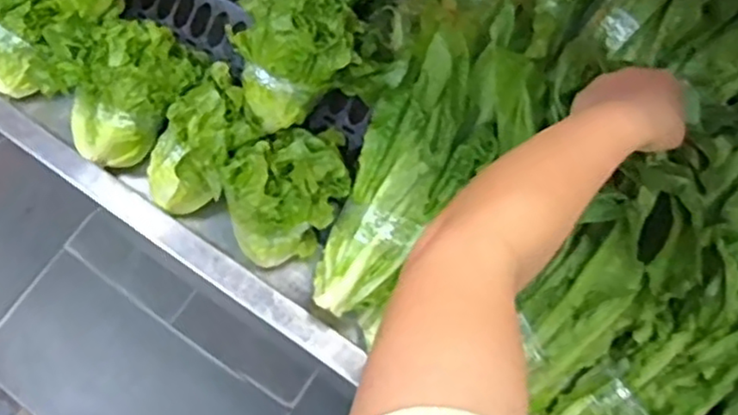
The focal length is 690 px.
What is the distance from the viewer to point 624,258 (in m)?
0.637

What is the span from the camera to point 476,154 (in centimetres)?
68.2

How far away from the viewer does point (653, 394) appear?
26.39 inches

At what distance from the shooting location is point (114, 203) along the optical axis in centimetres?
77.7

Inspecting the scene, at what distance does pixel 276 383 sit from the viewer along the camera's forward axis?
1.391m

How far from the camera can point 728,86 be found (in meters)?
0.796

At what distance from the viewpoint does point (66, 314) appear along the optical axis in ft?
4.683

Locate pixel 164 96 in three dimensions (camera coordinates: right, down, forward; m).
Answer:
(-0.231, -0.126, 0.748)

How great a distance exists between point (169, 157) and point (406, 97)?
26.6cm

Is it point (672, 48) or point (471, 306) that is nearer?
point (471, 306)

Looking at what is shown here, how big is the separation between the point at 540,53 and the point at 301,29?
24.1 cm

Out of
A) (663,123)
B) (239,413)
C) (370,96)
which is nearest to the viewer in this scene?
(663,123)

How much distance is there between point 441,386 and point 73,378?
51.61 inches

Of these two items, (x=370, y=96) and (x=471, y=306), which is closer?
(x=471, y=306)

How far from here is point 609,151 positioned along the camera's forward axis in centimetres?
46.5

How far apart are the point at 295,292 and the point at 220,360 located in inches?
27.55

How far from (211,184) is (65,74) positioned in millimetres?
206

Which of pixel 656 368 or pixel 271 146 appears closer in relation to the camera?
pixel 656 368

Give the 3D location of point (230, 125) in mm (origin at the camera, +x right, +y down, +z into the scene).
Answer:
(-149, -88, 718)

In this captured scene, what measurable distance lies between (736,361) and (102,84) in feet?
2.228

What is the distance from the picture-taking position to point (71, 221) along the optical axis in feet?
4.847

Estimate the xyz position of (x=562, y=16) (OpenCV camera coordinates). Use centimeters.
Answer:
(21.9, -22.0, 81.6)

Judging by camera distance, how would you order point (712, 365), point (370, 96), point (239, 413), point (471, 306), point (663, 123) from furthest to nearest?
point (239, 413) > point (370, 96) > point (712, 365) > point (663, 123) > point (471, 306)
